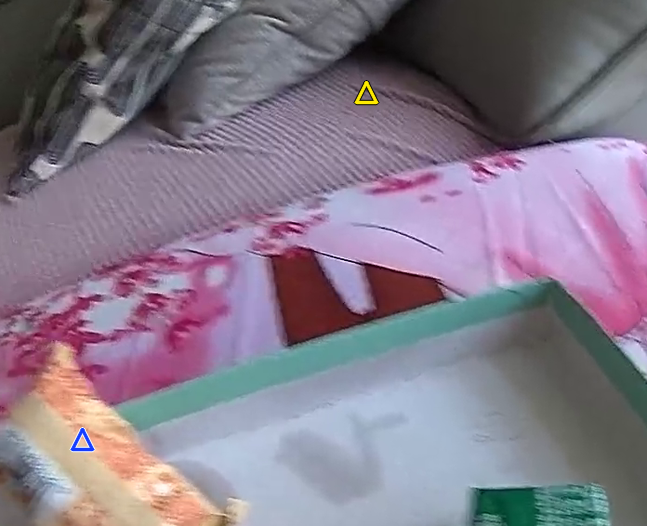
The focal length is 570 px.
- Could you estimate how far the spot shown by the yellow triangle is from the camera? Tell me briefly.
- Roughly 48.4 centimetres from the viewpoint.
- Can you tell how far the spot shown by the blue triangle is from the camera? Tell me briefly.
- Approximately 16.8 centimetres.
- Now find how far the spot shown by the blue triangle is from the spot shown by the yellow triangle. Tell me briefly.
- Estimated: 39.3 centimetres.
